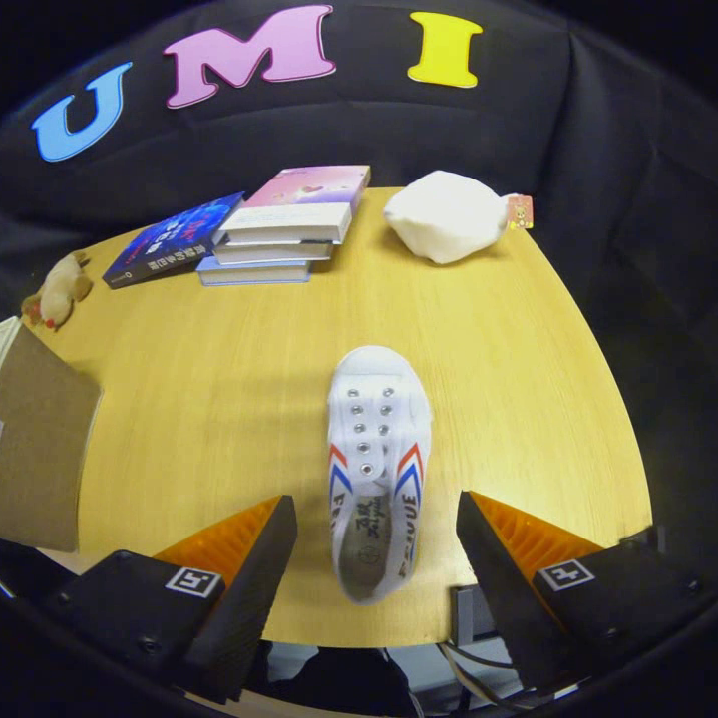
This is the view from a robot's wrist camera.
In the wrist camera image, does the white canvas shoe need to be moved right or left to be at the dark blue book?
left
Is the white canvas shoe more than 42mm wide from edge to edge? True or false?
True
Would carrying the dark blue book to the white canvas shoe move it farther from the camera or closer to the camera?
closer
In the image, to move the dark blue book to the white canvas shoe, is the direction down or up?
down
